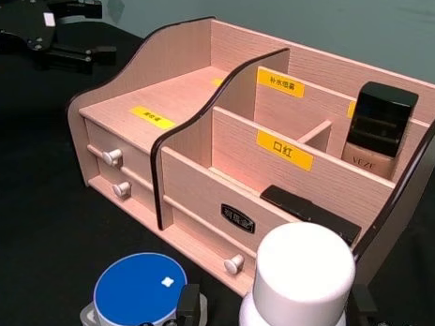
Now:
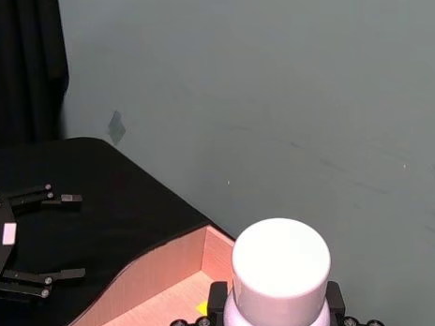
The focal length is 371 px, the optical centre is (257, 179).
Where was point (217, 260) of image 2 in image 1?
[226, 49]
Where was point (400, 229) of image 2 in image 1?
[378, 19]
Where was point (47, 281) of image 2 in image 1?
[87, 52]
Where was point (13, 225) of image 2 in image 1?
[51, 14]
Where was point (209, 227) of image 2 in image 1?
[213, 20]
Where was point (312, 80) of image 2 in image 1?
out of view
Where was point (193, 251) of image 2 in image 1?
[202, 43]
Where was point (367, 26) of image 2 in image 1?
out of view
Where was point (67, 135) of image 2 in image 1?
hidden
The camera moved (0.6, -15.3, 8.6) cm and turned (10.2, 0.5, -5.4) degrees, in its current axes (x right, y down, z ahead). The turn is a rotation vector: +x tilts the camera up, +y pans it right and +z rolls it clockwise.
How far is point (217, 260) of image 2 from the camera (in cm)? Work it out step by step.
Same point in image 1: (226, 49)
Lens distortion: small
Without the rotation = (226, 49) rotated by (-10.2, -0.5, 5.4) degrees = (233, 117)
Parallax in y = 117 - 260 = -143 px
Pixels from centre = 117 - 179 = -62 px
Depth = (focal length · move down - pixels from centre · move ahead) / parallax = (371 · (-15.3) - (-62) · 8.6) / (-143) = (-5676.3 - (-533.2)) / (-143) = -5143.1 / (-143) = 36.0 cm
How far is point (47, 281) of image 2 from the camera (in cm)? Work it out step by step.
Same point in image 1: (87, 52)
Lens distortion: small
Without the rotation = (87, 52) rotated by (-10.2, -0.5, 5.4) degrees = (100, 107)
Parallax in y = 107 - 281 = -174 px
Pixels from centre = 107 - 179 = -72 px
Depth = (focal length · move down - pixels from centre · move ahead) / parallax = (371 · (-15.3) - (-72) · 8.6) / (-174) = (-5676.3 - (-619.2)) / (-174) = -5057.1 / (-174) = 29.1 cm
